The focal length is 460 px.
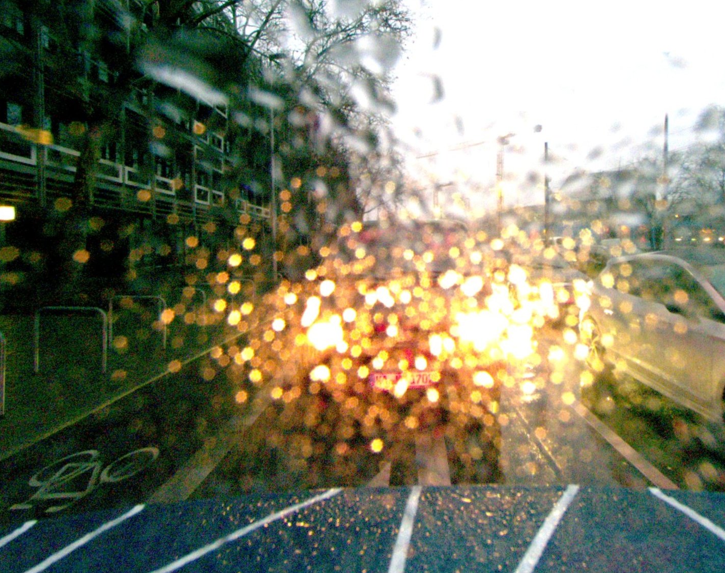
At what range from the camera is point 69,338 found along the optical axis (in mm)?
9715

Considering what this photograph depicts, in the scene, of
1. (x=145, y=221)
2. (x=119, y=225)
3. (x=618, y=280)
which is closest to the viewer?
(x=618, y=280)

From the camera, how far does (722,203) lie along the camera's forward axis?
46.4 m

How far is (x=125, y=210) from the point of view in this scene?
74.0 feet

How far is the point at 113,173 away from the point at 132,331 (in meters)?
16.0

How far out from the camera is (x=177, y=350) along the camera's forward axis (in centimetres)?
849

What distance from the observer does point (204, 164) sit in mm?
30806

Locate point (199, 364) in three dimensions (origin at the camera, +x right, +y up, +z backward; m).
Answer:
(-2.45, -1.17, -7.68)

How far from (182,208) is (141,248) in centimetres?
349

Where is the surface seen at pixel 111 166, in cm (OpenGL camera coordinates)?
(-1067, 528, -2132)

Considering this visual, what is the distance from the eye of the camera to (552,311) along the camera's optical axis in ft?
30.6

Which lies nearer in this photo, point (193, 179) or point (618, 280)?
point (618, 280)

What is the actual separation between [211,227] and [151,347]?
25.0 metres

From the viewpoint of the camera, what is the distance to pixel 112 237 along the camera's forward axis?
2485 cm

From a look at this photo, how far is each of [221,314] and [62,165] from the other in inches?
498

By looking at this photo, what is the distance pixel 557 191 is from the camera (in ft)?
103

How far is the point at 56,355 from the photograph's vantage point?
27.0 ft

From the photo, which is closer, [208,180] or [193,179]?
[193,179]

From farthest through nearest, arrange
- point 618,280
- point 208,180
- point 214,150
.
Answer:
point 208,180 → point 214,150 → point 618,280

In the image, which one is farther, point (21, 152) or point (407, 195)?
point (407, 195)

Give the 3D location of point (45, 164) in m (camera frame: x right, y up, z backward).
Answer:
(-11.00, 4.40, -17.64)

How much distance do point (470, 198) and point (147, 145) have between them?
48477 millimetres

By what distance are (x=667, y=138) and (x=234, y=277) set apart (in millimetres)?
20516
